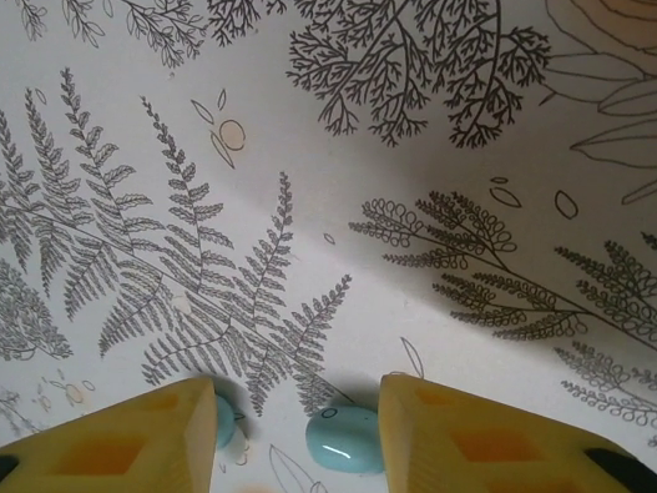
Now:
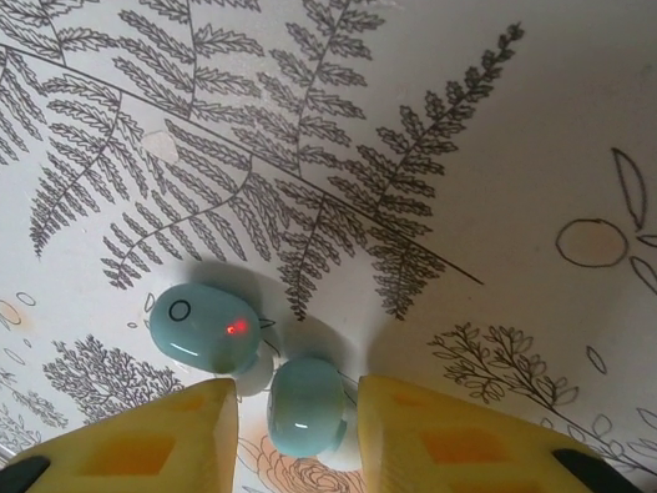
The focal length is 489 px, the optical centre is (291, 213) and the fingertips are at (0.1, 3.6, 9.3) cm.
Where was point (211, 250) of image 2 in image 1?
[207, 366]
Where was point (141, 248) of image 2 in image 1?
[167, 361]
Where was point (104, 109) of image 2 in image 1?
[152, 280]
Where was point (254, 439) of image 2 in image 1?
out of view
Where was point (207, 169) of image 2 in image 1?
[207, 320]
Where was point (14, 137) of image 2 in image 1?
[98, 286]
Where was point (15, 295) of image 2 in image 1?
[81, 382]
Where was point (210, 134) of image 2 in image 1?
[208, 302]
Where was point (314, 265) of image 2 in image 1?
[265, 382]
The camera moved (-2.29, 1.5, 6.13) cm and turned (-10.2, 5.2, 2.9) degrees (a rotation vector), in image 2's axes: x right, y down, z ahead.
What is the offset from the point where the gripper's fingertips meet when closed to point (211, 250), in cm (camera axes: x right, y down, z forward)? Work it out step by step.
Match in image 1: (207, 366)
Lens distortion: small
With the camera's turn undone = (207, 366) rotated by (10.2, -5.2, -2.9) degrees = (170, 282)
Shift in x = 170 - 211 = -41 px
Pixels from centre = 170 - 291 = -121 px
Depth = (focal length * move right - pixels from centre * move ahead) / shift = (489 * (-2.29) - (-121) * 6.13) / (-41) = (-1119.81 - (-741.73)) / (-41) = -378.08 / (-41) = 9.2 cm
Right of the camera = (x - centre x) * depth / focal length = (211 - 291) * 9.2 / 489 = -1.5 cm
Down from the camera = (y - centre y) * depth / focal length = (250 - 213) * 9.2 / 489 = 0.7 cm
From the fingertips = (right, down, depth) - fingertips = (-1.5, 0.7, 9.2) - (0.1, 3.6, 9.3) = (-1.6, -2.9, -0.1) cm
Between the fingers? no
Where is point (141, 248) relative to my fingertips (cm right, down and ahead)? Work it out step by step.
Match in image 1: (167, 361)
Lens distortion: small
With the camera's turn undone = (167, 361) rotated by (10.2, -5.2, -2.9) degrees = (130, 280)
Shift in y = 280 - 248 = 32 px
Pixels from centre = 280 - 213 = 67 px
Depth = (focal length * move down - pixels from centre * move ahead) / shift = (489 * 1.5 - 67 * 6.13) / 32 = (733.5 - 410.71) / 32 = 322.79 / 32 = 10.1 cm
Right of the camera = (x - centre x) * depth / focal length = (141 - 291) * 10.1 / 489 = -3.1 cm
Down from the camera = (y - centre y) * depth / focal length = (248 - 213) * 10.1 / 489 = 0.7 cm
From the fingertips = (right, down, depth) - fingertips = (-3.1, 0.7, 10.1) - (0.1, 3.6, 9.3) = (-3.2, -2.9, 0.8) cm
Between the fingers? no
